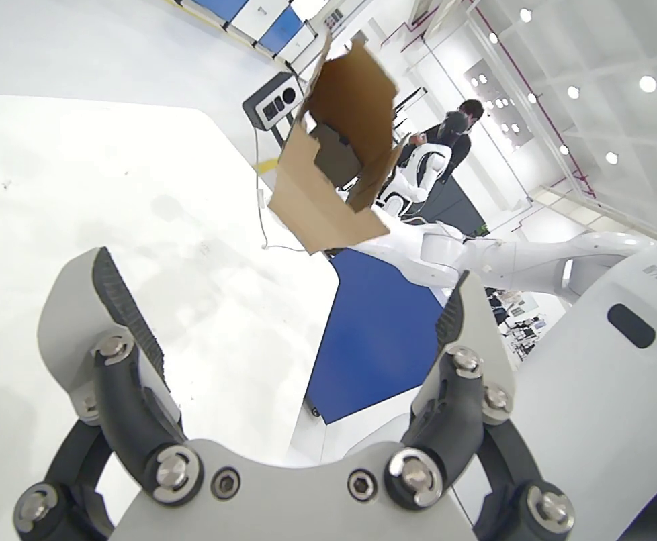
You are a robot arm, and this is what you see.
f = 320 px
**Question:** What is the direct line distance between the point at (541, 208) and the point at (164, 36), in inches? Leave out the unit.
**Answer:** 291

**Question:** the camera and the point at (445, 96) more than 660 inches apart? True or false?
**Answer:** false

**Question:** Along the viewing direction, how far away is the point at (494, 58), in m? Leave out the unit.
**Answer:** 6.63

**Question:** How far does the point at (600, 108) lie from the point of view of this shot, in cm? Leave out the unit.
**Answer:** 562

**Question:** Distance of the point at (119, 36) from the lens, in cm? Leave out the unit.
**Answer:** 208

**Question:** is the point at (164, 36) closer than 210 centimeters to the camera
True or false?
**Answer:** false

